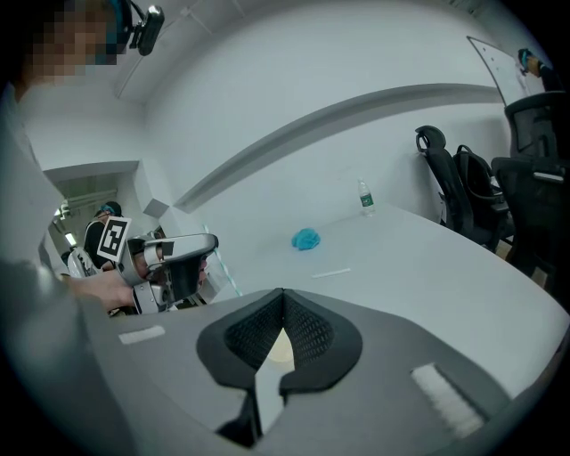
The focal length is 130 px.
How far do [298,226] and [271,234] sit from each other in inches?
10.27

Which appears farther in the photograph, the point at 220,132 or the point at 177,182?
the point at 177,182

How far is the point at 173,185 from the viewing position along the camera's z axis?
117.0 centimetres

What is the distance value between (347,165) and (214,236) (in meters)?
1.02

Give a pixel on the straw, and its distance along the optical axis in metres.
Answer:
[330, 273], 0.423 metres

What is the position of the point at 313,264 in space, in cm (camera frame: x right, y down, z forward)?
(11.4, 15.7, 53.2)

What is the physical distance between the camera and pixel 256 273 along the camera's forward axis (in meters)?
0.66

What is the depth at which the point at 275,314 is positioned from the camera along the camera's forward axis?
9.4 centimetres

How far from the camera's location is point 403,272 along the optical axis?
0.27 m

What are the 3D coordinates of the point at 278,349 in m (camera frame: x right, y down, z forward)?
(-0.015, 0.281, 0.241)

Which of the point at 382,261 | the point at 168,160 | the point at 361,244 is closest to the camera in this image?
the point at 382,261

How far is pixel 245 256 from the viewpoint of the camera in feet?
4.36

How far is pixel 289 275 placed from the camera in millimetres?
525

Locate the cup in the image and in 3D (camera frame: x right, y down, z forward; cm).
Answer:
[277, 349], at (-1.7, 28.2, 24.2)

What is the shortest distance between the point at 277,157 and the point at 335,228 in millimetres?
701

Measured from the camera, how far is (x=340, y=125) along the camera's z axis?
82.9 cm

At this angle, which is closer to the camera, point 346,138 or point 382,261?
point 382,261

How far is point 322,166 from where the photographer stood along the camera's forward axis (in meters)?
0.94

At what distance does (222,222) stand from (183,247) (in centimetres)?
122.7
